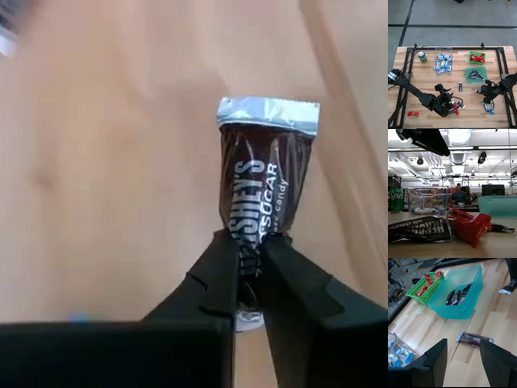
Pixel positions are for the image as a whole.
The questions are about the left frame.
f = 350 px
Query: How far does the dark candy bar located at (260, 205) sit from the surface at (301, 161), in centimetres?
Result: 2.1
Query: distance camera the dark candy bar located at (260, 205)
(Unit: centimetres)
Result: 9.8
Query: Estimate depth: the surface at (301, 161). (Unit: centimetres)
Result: 10.5
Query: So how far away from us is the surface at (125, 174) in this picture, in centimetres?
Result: 16.2
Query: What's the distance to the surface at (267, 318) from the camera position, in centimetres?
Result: 8.9
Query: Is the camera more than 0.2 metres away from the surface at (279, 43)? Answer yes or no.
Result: no
